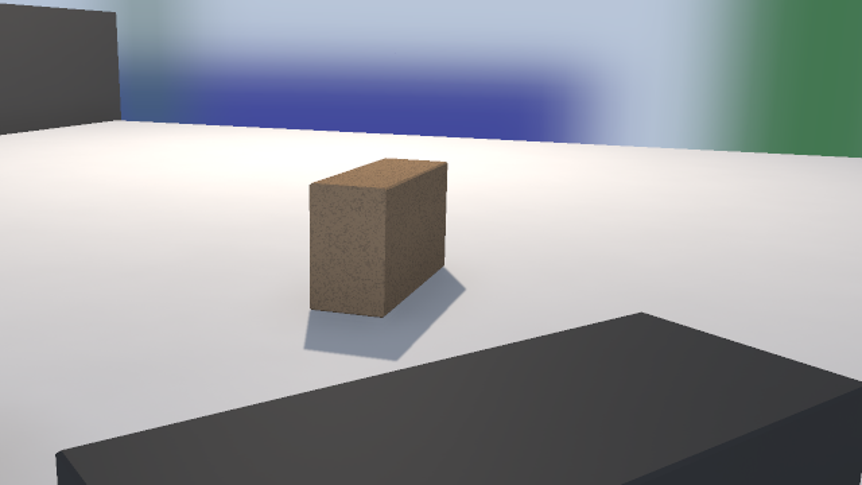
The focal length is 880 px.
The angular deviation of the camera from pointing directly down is 78 degrees.
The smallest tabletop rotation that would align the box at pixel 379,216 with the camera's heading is 16 degrees.
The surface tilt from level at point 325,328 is 0 degrees.
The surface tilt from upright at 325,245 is 0 degrees.
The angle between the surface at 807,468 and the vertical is 0 degrees.
